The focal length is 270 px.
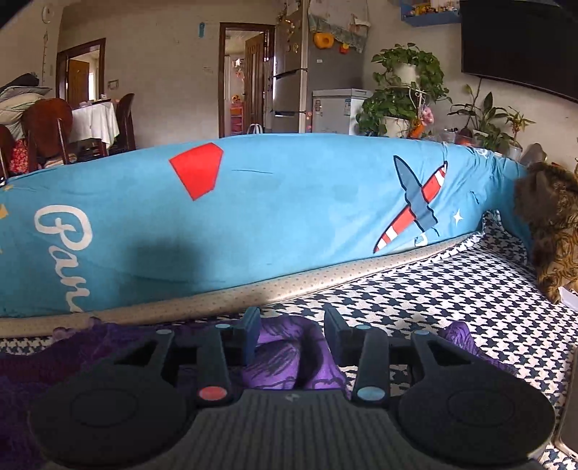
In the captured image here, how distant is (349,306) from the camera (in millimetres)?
289

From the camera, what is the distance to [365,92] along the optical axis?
1419mm

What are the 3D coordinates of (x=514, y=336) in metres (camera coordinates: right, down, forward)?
(0.265, 0.101, 0.226)

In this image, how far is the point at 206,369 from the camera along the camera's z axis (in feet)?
0.21

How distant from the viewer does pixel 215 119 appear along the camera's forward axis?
3494mm

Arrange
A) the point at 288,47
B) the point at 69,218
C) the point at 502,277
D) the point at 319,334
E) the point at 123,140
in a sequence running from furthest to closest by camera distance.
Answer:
the point at 288,47
the point at 123,140
the point at 502,277
the point at 69,218
the point at 319,334

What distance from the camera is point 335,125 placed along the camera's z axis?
1.66m

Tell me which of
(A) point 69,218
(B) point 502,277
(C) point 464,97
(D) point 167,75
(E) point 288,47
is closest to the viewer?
(A) point 69,218

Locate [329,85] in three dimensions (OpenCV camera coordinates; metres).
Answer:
(0.303, -1.321, 1.837)

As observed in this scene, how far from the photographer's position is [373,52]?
5.536 feet

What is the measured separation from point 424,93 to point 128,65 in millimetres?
3722

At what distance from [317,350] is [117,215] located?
0.797 ft

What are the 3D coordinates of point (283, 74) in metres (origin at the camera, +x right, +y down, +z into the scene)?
(-0.071, -1.552, 1.998)

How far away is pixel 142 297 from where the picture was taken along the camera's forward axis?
0.27 meters

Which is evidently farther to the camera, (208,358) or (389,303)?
(389,303)

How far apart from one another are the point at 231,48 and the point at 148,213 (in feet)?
14.83

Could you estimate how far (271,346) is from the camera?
7.24 inches

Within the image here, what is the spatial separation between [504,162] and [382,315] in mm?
438

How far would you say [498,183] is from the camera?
41.0 centimetres

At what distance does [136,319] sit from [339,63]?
226.8 centimetres

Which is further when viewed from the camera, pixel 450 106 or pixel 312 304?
pixel 450 106

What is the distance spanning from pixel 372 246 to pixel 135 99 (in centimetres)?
398.9

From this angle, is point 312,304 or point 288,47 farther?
point 288,47
